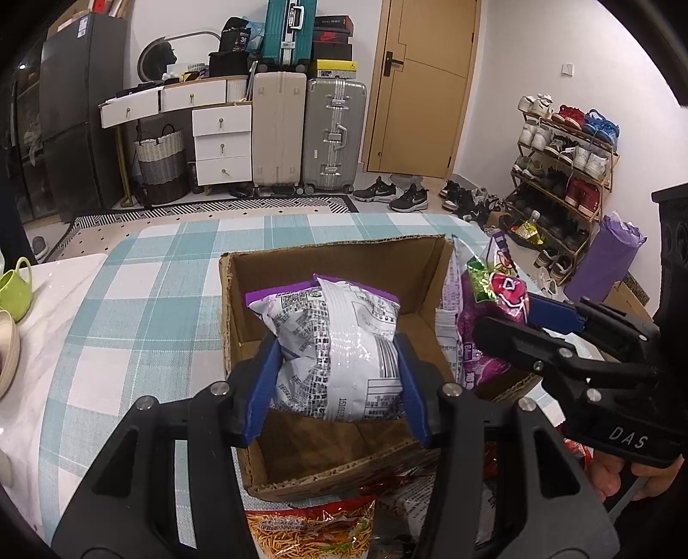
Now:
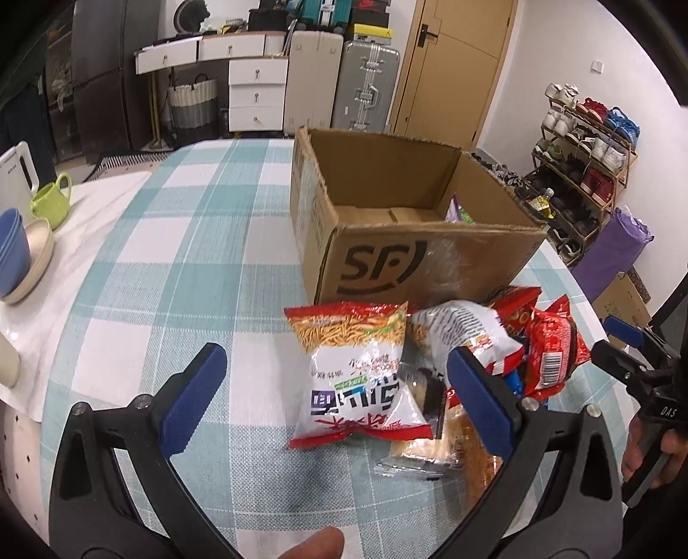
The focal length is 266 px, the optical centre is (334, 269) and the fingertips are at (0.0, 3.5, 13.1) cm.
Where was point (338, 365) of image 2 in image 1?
out of view
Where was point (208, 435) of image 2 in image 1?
out of view
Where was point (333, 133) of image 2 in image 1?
[269, 254]
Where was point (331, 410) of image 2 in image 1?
out of view
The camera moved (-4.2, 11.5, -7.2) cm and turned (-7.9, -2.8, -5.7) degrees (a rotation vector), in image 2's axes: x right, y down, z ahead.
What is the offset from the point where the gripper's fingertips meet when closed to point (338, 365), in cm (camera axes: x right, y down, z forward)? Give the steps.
Same point in image 1: out of view, so can't triangulate
Depth by eye ≈ 18.8 cm
Right of the camera ≈ 0.3 cm
Down from the camera ≈ 7.1 cm
From the fingertips = (right, down, depth) − fingertips = (0.3, 7.1, 18.8) − (0.0, 3.5, 13.1) = (0.3, 3.6, 5.7) cm
Would closing now pinch that exact spot? no
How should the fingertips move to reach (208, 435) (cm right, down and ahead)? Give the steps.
Same point in image 1: out of view, so can't triangulate
Depth by eye ≈ 17.4 cm
Right of the camera ≈ -10.8 cm
Down from the camera ≈ 14.1 cm
From the fingertips = (right, down, depth) − fingertips = (-10.8, 14.1, 17.4) − (0.0, 3.5, 13.1) = (-10.8, 10.6, 4.3) cm
Would closing now pinch that exact spot? no
